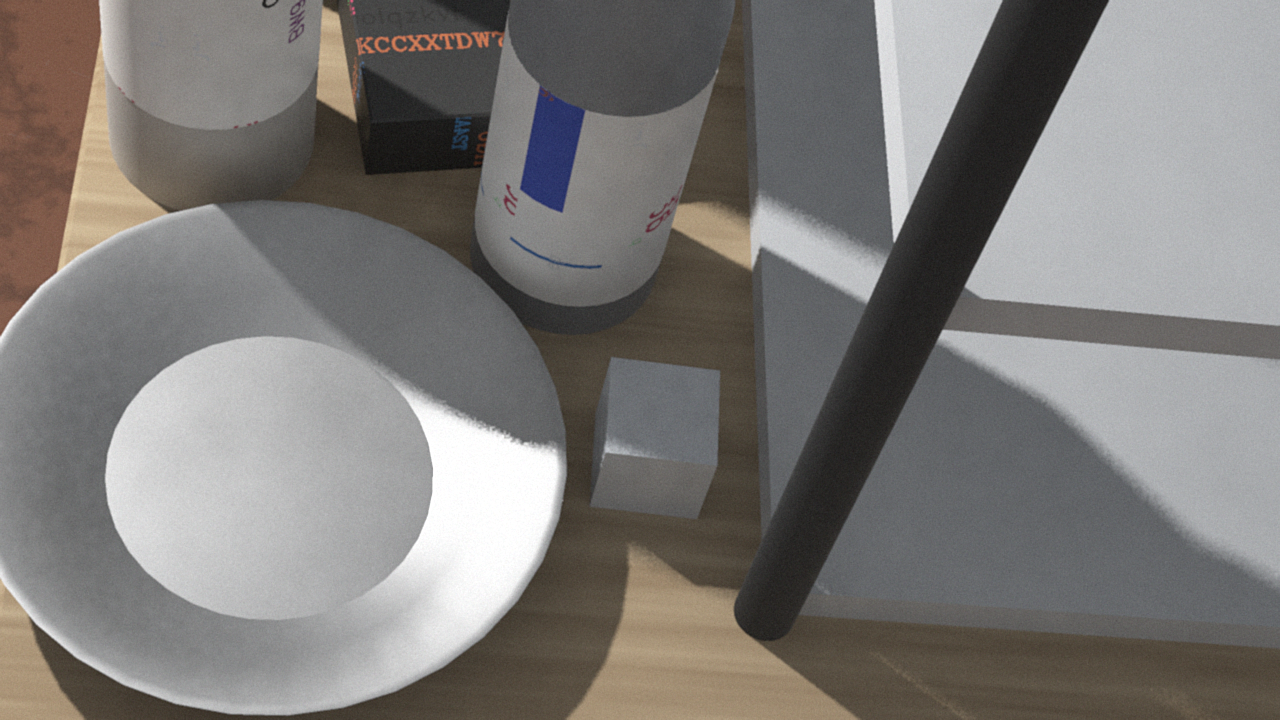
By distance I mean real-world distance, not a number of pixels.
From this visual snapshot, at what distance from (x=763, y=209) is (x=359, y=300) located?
0.125 metres

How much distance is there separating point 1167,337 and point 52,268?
991 millimetres

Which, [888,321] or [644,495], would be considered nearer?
[888,321]

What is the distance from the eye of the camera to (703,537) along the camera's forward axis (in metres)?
0.607

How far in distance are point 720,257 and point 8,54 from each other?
0.902 metres

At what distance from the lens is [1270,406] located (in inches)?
25.45

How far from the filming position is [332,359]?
614 mm

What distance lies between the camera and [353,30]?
653mm

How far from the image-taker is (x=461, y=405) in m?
0.606

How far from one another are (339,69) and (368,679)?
212mm

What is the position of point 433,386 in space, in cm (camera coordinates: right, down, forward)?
(-5.7, 0.7, 61.0)

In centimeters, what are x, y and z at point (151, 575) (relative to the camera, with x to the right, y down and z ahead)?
(-12.7, 5.6, 57.0)

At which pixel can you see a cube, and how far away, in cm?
[655, 438], 58.6 cm

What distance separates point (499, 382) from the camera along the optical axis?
604 mm

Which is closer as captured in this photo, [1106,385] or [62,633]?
[62,633]

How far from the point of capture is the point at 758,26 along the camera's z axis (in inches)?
27.32

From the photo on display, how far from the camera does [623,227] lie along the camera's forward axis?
0.594 meters
